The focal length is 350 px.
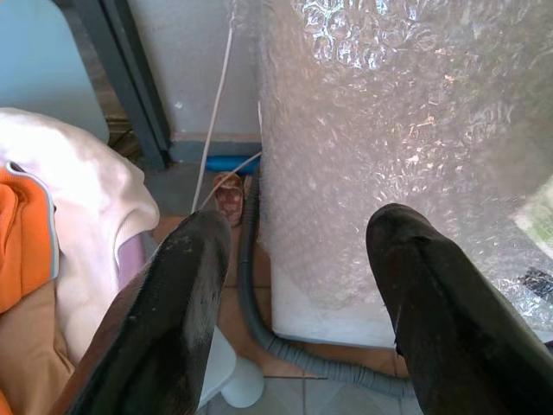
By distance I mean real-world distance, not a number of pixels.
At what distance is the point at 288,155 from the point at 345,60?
0.253 feet

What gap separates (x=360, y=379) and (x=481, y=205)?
628 mm

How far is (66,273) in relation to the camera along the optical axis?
0.829 feet

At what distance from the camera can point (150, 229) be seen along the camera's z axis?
0.787ft

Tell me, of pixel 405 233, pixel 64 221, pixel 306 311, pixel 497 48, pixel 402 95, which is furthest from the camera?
pixel 306 311

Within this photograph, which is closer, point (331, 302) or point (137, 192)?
point (137, 192)

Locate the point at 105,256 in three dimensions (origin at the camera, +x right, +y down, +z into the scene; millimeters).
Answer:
(-115, 33, 232)

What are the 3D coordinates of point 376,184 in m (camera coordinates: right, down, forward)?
(0.056, -0.012, 0.197)

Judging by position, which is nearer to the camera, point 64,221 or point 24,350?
point 24,350

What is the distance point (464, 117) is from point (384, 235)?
9.9 cm

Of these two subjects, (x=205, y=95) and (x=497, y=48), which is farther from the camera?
(x=205, y=95)

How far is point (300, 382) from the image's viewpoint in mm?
714

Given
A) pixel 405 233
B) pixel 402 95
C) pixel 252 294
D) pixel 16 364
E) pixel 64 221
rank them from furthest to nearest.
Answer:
1. pixel 252 294
2. pixel 64 221
3. pixel 16 364
4. pixel 402 95
5. pixel 405 233

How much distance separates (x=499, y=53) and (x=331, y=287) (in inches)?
7.83

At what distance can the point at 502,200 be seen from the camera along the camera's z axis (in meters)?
0.18

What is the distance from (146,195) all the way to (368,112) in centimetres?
16.6

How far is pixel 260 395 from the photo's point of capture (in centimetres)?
69.3

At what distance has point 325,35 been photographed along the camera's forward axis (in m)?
0.15

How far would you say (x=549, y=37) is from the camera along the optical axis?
0.13m

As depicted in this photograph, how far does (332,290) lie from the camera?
0.29 meters

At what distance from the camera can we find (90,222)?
0.803 feet

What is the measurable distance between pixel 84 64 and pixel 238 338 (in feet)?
1.96

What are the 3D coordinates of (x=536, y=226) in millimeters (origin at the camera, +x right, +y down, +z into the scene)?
(143, 11, 191)
